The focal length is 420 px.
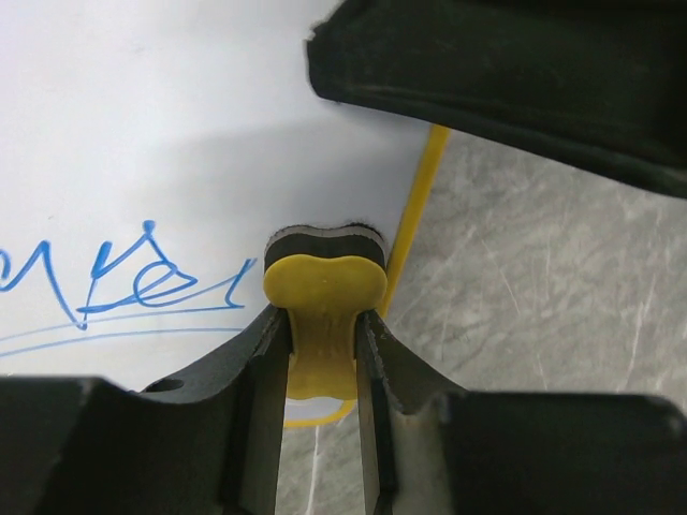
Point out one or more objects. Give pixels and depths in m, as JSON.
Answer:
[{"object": "small yellow eraser block", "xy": [324, 281], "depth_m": 0.126}]

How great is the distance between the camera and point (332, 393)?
0.152 metres

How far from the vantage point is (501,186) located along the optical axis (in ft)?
0.876

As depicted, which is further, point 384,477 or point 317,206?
point 317,206

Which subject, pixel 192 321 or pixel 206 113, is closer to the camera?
pixel 206 113

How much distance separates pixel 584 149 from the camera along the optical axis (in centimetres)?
6.8

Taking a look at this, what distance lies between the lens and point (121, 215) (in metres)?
0.118

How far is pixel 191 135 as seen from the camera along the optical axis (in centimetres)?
10.6

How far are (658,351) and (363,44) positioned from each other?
1.115 feet

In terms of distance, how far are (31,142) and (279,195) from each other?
0.062 metres

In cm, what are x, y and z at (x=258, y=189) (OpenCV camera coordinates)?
(-2.4, -2.0, 12.0)

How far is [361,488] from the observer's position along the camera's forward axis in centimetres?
26.6

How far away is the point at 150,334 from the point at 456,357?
0.189 m

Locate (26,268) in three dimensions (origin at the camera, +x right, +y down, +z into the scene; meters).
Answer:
(-0.096, 0.003, 0.126)

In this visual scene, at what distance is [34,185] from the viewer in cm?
10.8

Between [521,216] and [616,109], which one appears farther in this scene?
[521,216]

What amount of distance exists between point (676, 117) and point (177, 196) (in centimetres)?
11.1

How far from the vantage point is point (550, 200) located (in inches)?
10.87
